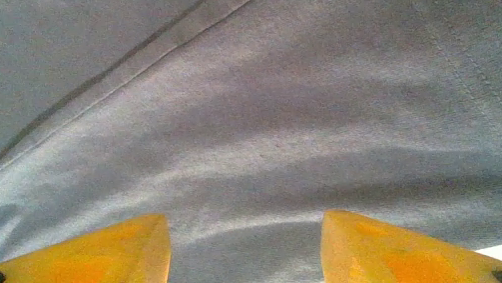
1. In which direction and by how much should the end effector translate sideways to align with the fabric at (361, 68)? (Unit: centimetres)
right 4.5 centimetres
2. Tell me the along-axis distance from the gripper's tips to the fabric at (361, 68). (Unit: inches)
2.7 inches
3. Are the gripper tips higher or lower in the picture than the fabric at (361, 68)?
lower
